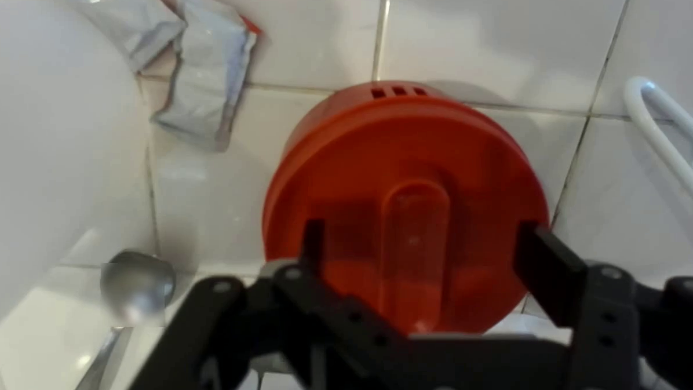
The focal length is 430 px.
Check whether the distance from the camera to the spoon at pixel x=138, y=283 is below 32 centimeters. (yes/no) yes
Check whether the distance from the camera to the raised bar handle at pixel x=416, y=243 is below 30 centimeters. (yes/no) yes
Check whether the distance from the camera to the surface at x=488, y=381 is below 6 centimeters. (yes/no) no
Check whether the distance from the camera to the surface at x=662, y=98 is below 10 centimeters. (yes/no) no
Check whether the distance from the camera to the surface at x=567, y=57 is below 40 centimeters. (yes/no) yes
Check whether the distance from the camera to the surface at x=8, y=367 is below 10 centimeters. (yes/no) no
